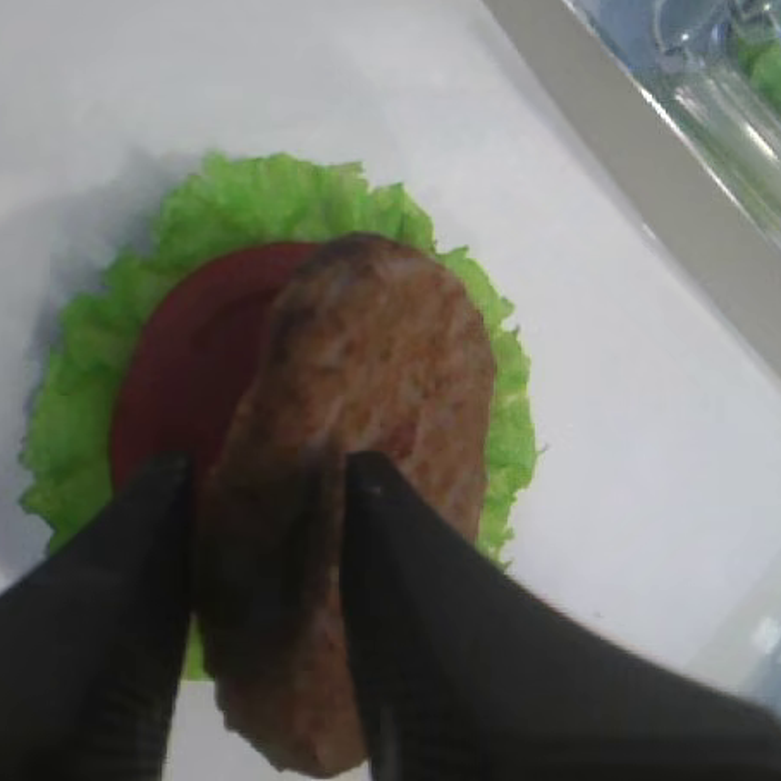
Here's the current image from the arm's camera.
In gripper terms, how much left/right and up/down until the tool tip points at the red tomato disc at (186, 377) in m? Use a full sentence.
You point straight at the red tomato disc at (186, 377) after moving 0.017 m left and 0.007 m up.
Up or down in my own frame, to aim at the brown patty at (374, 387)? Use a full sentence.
In the camera picture, the jaws need to travel toward the brown patty at (374, 387) by going up.
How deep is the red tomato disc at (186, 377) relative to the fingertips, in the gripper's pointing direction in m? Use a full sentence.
The red tomato disc at (186, 377) lies ahead of the gripper tips, along the gripper axis, by 0.052 m.
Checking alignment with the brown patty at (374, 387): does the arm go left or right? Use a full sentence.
Relative to my fingers, the brown patty at (374, 387) is on my right.
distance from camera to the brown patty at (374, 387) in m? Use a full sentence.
The z-distance from the camera to the brown patty at (374, 387) is 0.123 m.
